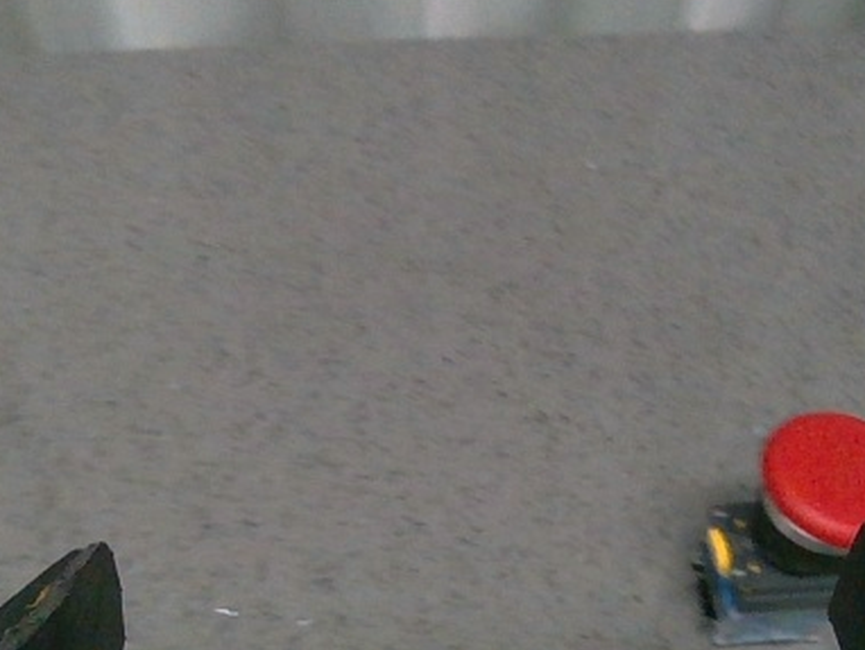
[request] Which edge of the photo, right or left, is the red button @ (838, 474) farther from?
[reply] left
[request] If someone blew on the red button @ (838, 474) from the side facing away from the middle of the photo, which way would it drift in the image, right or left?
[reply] left
